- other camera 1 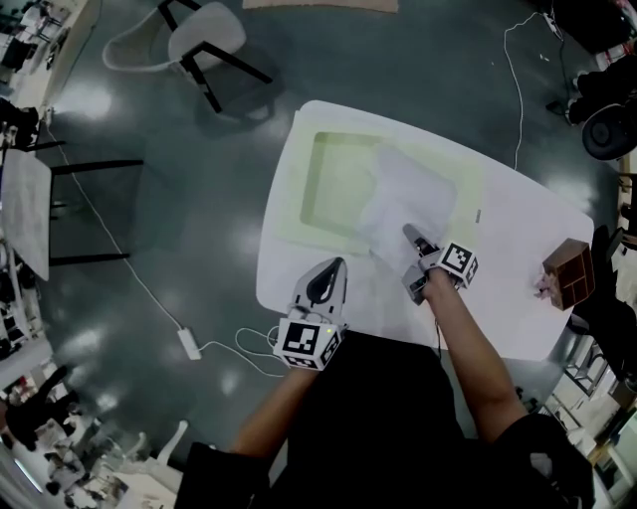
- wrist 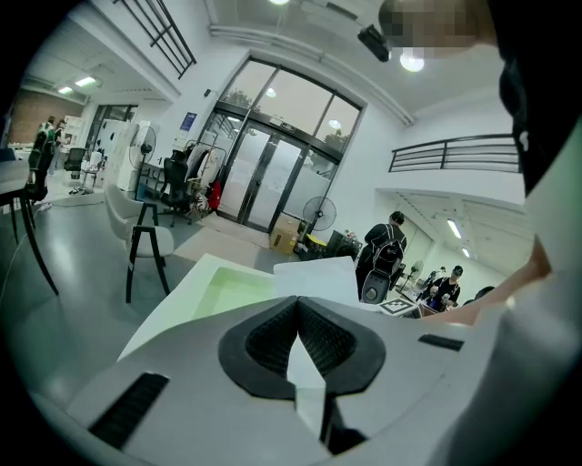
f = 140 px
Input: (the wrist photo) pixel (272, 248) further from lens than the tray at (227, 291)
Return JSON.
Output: {"result": true}
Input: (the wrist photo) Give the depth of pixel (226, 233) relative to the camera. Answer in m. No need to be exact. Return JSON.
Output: {"result_m": 2.4}
